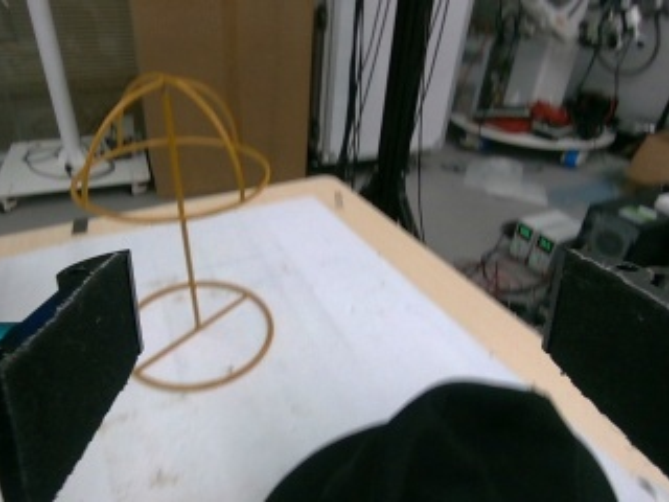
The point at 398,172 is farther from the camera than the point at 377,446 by 1.4m.
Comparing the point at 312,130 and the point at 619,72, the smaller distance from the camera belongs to the point at 312,130.
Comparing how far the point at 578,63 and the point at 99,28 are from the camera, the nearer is the point at 99,28.
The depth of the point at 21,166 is 2.1m.
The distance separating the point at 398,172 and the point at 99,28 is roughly 1.7m.
